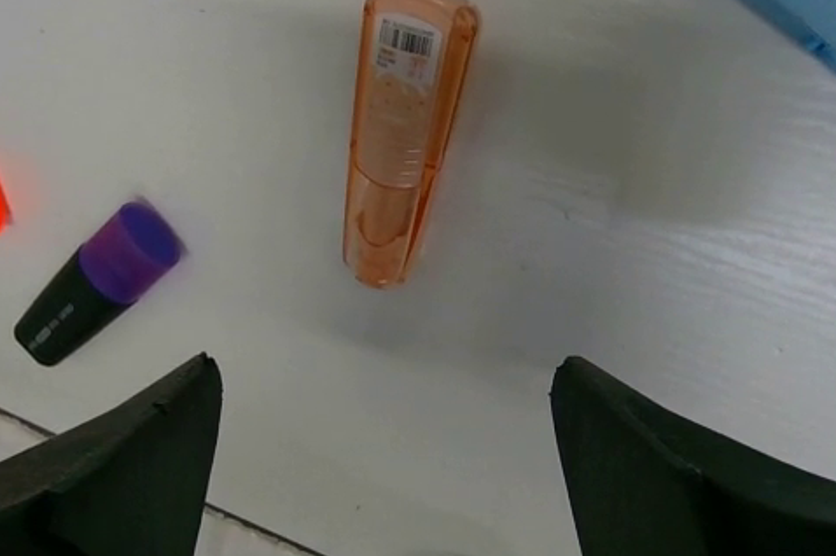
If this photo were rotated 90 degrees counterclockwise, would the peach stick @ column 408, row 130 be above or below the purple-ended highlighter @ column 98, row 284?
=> above
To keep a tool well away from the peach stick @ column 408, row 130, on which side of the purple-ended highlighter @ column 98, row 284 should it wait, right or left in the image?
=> left
